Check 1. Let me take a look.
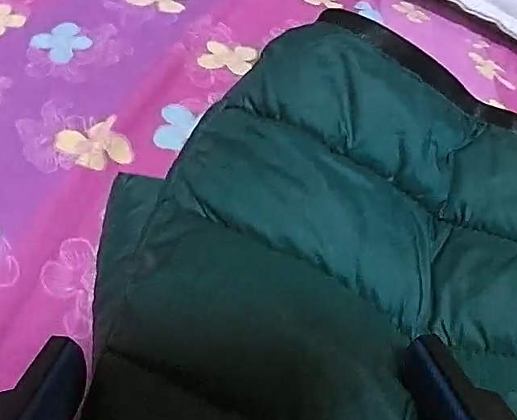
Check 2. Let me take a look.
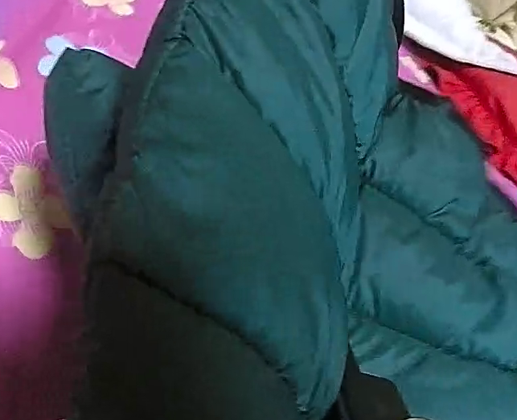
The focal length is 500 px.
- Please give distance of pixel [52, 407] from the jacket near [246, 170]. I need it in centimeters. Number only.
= 11.3
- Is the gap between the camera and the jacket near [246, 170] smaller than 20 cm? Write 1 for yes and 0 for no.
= 1
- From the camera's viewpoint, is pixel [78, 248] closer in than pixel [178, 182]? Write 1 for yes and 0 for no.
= 0
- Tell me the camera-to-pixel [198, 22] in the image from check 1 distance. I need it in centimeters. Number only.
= 32.3
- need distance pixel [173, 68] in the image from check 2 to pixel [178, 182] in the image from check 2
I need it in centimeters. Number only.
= 3.1
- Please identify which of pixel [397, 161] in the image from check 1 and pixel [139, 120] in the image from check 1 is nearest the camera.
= pixel [397, 161] in the image from check 1
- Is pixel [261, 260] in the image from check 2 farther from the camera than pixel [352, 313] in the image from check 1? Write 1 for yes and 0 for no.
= 0
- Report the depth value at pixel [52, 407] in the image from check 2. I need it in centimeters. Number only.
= 15.1
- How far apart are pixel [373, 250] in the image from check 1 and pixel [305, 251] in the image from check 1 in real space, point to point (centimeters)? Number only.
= 1.9
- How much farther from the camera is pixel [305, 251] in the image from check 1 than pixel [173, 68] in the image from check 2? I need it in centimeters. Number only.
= 2.2
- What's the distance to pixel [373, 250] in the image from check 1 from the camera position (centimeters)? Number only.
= 13.3
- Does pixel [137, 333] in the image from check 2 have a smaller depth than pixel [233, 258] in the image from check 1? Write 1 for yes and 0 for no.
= 1
